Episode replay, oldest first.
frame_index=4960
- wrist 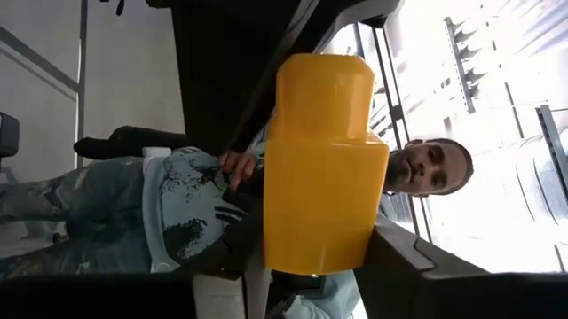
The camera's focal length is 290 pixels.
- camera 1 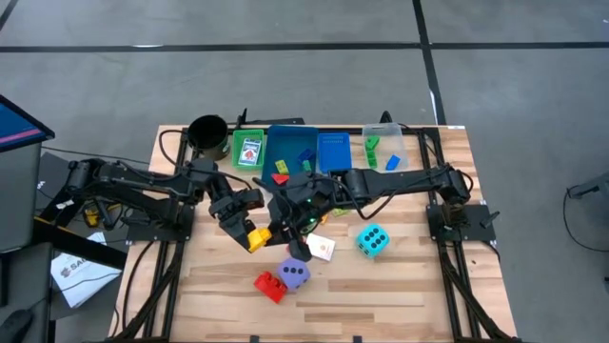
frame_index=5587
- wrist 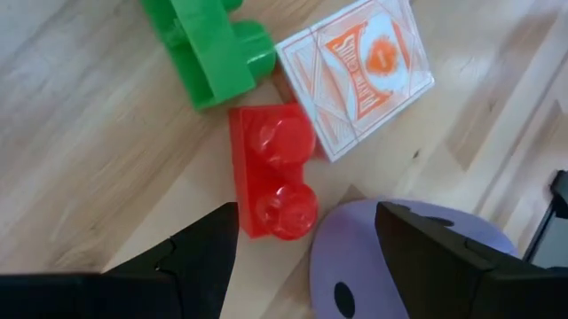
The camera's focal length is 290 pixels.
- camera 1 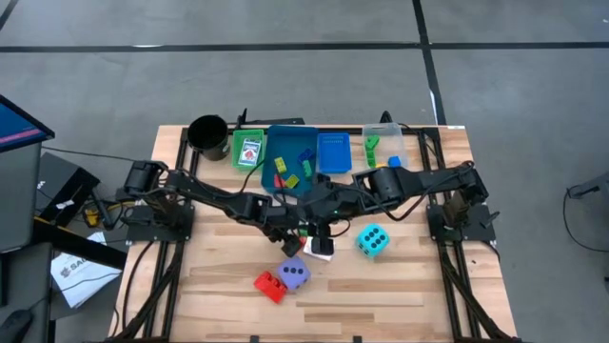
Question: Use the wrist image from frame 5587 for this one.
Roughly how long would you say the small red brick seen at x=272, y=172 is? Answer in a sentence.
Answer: In the real world, the longest dimension of the small red brick seen at x=272, y=172 is about 57 millimetres.

